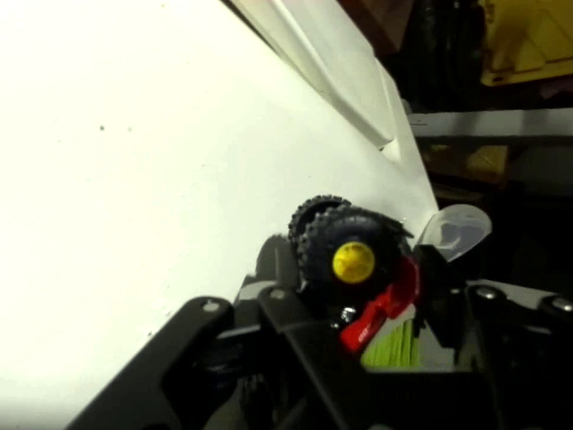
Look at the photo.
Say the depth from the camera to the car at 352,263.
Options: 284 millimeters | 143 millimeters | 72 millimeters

143 millimeters

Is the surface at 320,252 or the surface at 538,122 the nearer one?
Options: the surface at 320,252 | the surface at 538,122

the surface at 320,252

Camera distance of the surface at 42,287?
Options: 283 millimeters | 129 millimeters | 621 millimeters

129 millimeters

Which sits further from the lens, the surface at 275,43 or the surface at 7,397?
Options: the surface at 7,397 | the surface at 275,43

the surface at 275,43

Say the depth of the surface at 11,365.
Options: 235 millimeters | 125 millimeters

125 millimeters

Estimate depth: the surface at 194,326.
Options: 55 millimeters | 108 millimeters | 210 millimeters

108 millimeters

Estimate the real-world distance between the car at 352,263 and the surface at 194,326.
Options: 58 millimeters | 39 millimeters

58 millimeters

